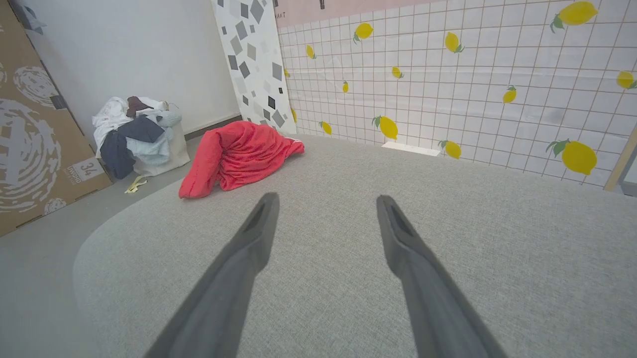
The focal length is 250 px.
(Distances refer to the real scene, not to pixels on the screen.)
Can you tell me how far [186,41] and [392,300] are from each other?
207.0 centimetres

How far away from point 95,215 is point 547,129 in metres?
1.849

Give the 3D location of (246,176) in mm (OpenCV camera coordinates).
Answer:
(-123, -1, 413)

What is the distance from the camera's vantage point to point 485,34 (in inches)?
26.55

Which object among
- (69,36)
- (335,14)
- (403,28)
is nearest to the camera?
(403,28)

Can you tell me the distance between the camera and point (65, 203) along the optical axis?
1305 millimetres

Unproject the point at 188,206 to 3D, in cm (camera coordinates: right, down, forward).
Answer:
(-21.3, 4.7, 39.5)

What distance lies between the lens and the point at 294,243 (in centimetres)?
28.3

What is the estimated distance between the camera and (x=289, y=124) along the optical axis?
1.406 m

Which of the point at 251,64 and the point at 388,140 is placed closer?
the point at 388,140

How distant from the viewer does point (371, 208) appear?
31.3cm

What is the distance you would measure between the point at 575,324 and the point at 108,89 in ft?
6.829

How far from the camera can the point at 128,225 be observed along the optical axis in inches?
15.25

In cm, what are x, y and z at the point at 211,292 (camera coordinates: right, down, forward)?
(-3.0, 3.2, 6.6)

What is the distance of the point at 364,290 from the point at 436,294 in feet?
0.564

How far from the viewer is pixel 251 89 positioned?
1.488 m

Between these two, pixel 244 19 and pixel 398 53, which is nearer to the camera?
pixel 398 53

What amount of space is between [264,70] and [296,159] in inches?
41.38

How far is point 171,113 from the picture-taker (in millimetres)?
1338

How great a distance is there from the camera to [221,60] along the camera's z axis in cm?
188.4

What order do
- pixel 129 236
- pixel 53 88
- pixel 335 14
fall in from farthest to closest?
pixel 53 88, pixel 335 14, pixel 129 236

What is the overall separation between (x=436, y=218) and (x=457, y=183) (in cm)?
9.1

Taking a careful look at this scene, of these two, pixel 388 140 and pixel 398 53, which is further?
pixel 388 140
